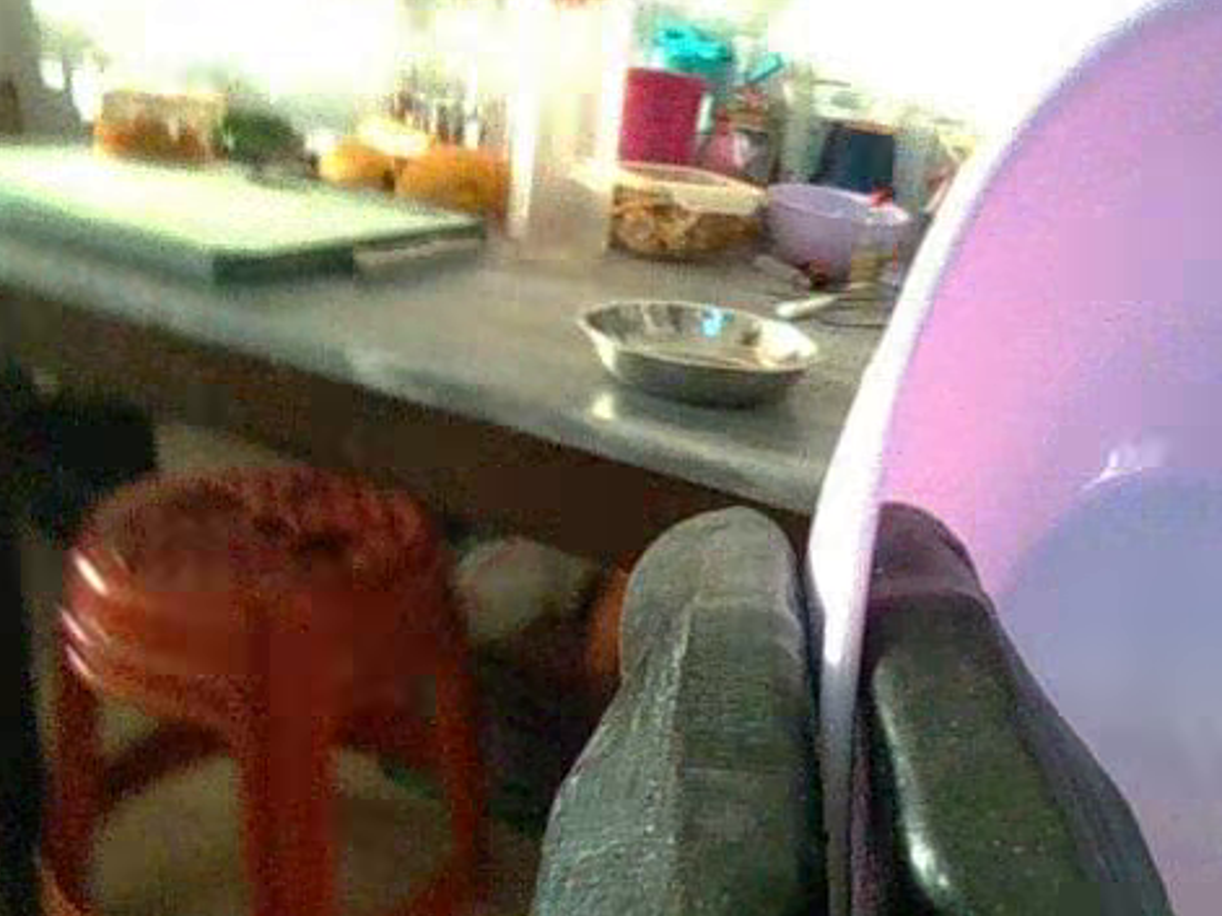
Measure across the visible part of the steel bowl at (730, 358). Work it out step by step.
True size ≈ 12.5 cm
Endpoints: (590, 338), (806, 369)
Apparent size = √((806 - 590)² + (369 - 338)²) = 218 px
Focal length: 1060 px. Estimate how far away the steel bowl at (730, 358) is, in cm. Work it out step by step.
Distance from the camera = focal length · true size / apparent size = 1060 · 12.5 / 218 = 60.8 cm
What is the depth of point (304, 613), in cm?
85.3
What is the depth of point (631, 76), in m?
1.06
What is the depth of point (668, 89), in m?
1.07
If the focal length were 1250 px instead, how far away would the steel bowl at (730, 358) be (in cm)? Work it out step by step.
Distance from the camera = focal length · true size / apparent size = 1250 · 12.5 / 218 = 71.7 cm
